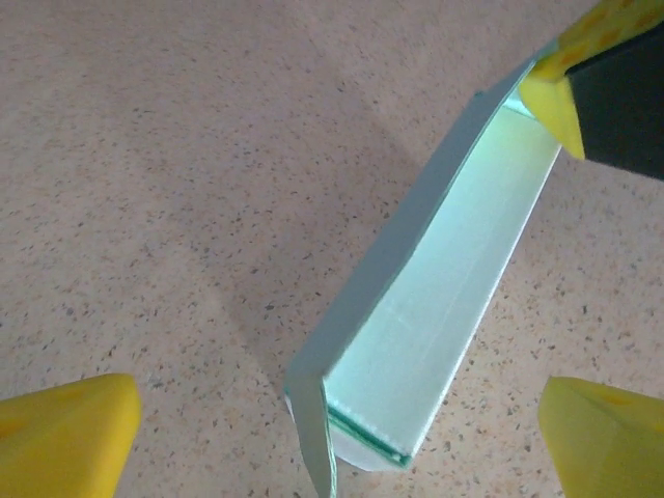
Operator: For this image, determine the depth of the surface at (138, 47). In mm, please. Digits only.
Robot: 363
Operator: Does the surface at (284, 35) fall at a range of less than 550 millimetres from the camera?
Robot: Yes
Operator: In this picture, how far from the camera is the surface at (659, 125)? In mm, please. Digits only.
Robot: 122
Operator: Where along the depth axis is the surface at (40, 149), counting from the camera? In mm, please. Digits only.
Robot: 301
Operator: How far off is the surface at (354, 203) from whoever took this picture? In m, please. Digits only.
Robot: 0.275
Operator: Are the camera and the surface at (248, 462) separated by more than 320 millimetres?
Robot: No
